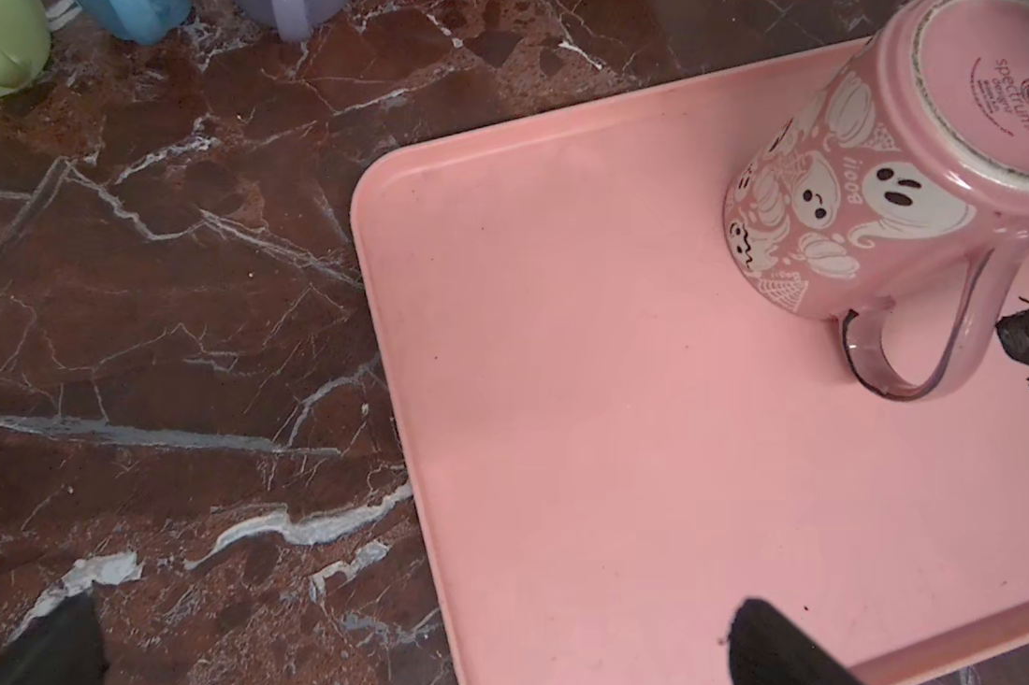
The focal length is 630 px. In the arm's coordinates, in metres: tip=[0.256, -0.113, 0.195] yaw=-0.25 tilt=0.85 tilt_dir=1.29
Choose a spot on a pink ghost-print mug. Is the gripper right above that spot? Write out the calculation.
Pink ghost-print mug: at (890, 189)
Going straight down, the gripper lands at: (407, 578)
Offset right in the picture: about 0.169 m
Offset up in the picture: about 0.122 m
Picture right, in the arm's axes = (cos(yaw), sin(yaw)) = (cos(-0.25), sin(-0.25)) = (0.969, -0.247)
Picture up, in the arm's axes = (-sin(yaw), cos(yaw)) = (0.247, 0.969)
Move = offset right * picture right + offset up * picture up = 0.169 * (0.969, -0.247) + 0.122 * (0.247, 0.969) = (0.194, 0.076) m
Target = tip + move = (0.256, -0.113) + (0.194, 0.076) = (0.450, -0.037) m
Distance to move = sqrt(0.194^2 + 0.076^2) = 0.208 m
Lined up (within 0.02 m)? 0.208 >= 0.02, so no
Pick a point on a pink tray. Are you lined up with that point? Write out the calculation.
Pink tray: at (597, 461)
Going straight down, the gripper lands at: (407, 578)
Offset right in the picture: about 0.084 m
Offset up in the picture: about 0.045 m
Picture right, in the arm's axes = (cos(yaw), sin(yaw)) = (cos(-0.25), sin(-0.25)) = (0.969, -0.247)
Picture up, in the arm's axes = (-sin(yaw), cos(yaw)) = (0.247, 0.969)
Move = offset right * picture right + offset up * picture up = 0.084 * (0.969, -0.247) + 0.045 * (0.247, 0.969) = (0.093, 0.023) m
Target = tip + move = (0.256, -0.113) + (0.093, 0.023) = (0.349, -0.090) m
Distance to move = sqrt(0.093^2 + 0.023^2) = 0.096 m
Lined up (within 0.02 m)? 0.096 >= 0.02, so no
